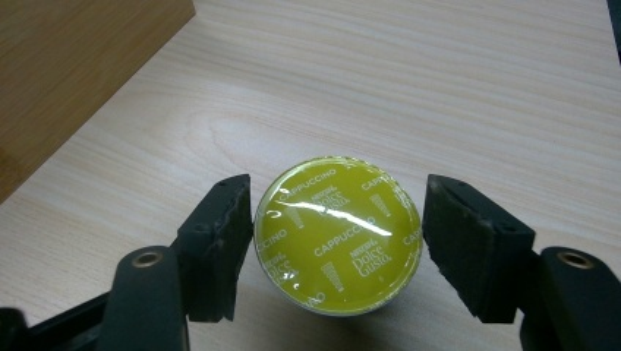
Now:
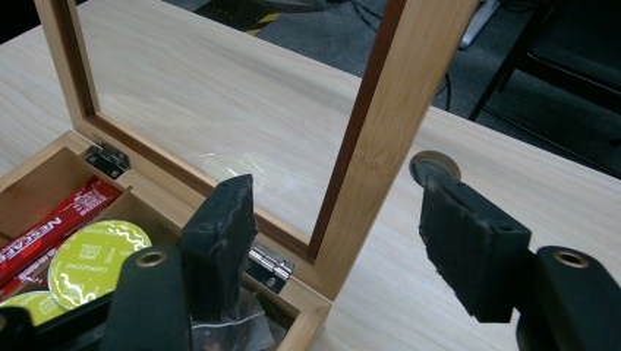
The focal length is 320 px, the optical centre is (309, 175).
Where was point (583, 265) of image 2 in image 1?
on the gripper
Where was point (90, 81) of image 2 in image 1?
out of view
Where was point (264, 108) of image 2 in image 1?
out of view
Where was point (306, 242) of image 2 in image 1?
out of view
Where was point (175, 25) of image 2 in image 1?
out of view
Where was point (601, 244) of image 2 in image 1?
out of view
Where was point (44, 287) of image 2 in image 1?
out of view
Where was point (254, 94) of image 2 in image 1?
out of view
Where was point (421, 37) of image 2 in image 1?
out of view
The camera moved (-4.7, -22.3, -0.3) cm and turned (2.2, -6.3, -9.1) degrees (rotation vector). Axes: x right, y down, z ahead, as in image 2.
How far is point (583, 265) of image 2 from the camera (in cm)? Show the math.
In image 1: it moves with the camera, so can't triangulate
Depth by eye: about 6.2 cm
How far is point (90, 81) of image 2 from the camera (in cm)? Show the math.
In image 1: out of view, so can't triangulate
Depth by eye: about 21.0 cm
